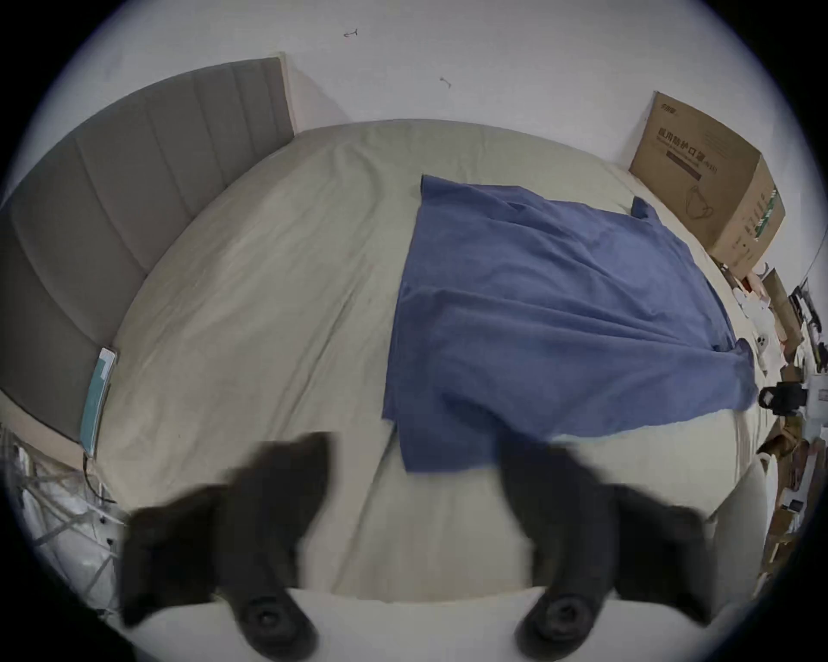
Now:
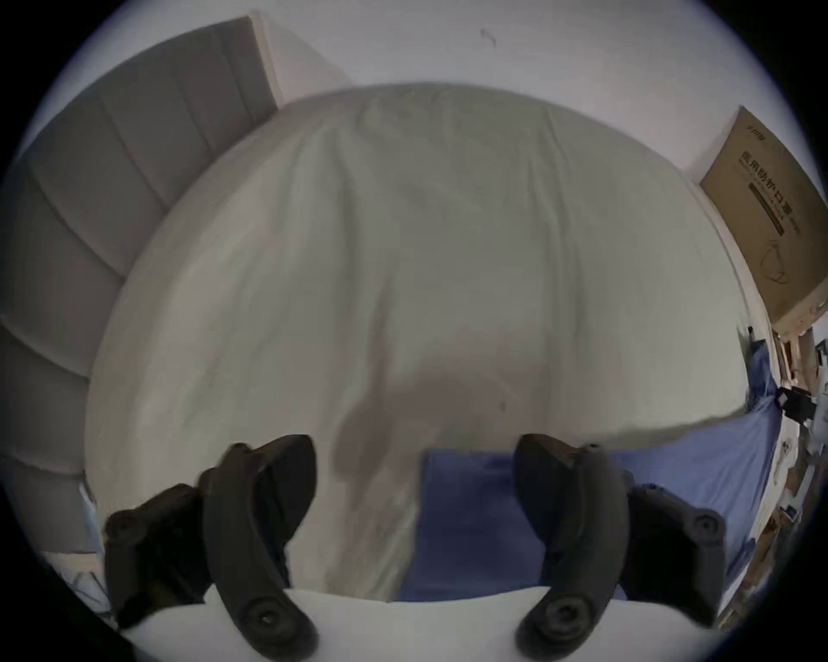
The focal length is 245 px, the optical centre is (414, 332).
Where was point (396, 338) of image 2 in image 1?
[398, 194]
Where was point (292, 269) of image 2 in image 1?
[350, 186]
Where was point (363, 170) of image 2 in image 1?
[375, 162]
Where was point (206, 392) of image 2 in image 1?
[307, 217]
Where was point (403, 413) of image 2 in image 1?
[402, 207]
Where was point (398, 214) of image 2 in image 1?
[394, 172]
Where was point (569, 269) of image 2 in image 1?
[469, 181]
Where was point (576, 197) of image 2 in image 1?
[479, 165]
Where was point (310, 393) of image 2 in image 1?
[365, 207]
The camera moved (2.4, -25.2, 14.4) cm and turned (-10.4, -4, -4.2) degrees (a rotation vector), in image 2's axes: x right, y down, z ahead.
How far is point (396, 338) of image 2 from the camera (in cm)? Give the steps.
Same point in image 1: (398, 194)
Lens distortion: too large to triangulate
Depth ≈ 12.9 cm
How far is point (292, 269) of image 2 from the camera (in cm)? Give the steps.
Same point in image 1: (350, 186)
Lens distortion: too large to triangulate
Depth ≈ 15.0 cm
